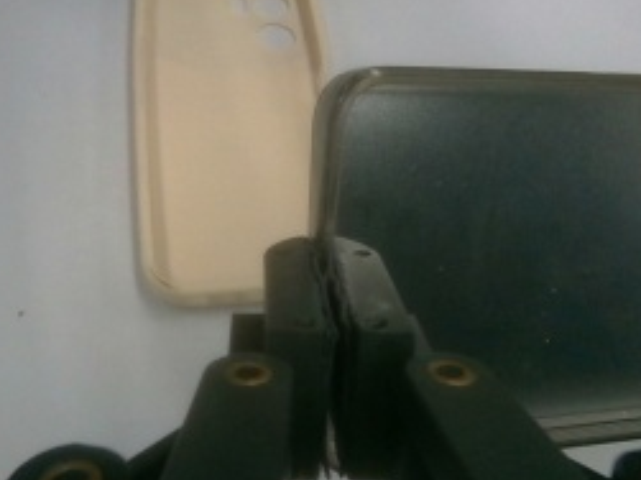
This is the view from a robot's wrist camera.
For point (524, 335) versus point (328, 404), the deeper object is point (524, 335).
Looking at the dark phone case located at (542, 246) and point (284, 8), what sits nearer the lens is the dark phone case located at (542, 246).
The 3D distance between the dark phone case located at (542, 246) and point (305, 93) comes to 128 millimetres.
Looking through the camera, point (305, 93) is about 242 millimetres away.
Of point (565, 404) and point (519, 11), the camera is farther from point (519, 11).
